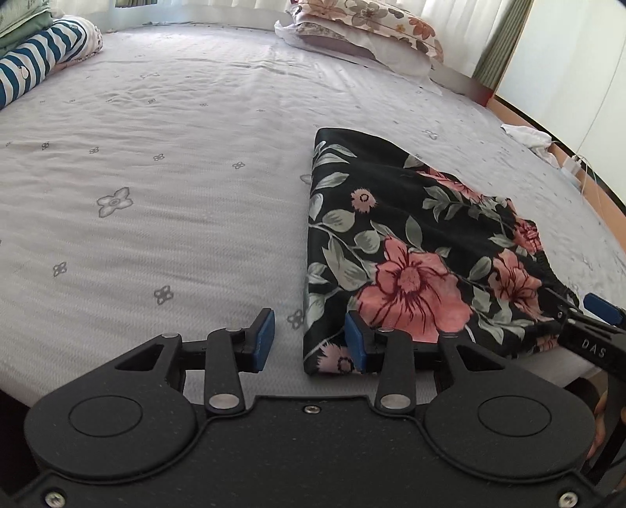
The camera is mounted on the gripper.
[request] Would you say the folded floral pants at (395, 250) or the point at (362, 26) is farther from the camera?
[reply] point at (362, 26)
[request] What's the distance to the point at (147, 315) from the camera position, in inches?
[reply] 6
[request] Estimate how far from the lens the point at (402, 171) is. (in inches)
[reply] 12
[request] What's the z-distance of the point at (353, 263) from the camera, in inches?
[reply] 8
[request] i need the depth for the point at (419, 242)
(in inches)
[reply] 9
[request] If you measured straight from the point at (362, 26) to the point at (419, 242) with a ruler, what would you get, in inches?
[reply] 47
[request] What's the depth of the point at (283, 212) in this frame, in inches?
[reply] 9
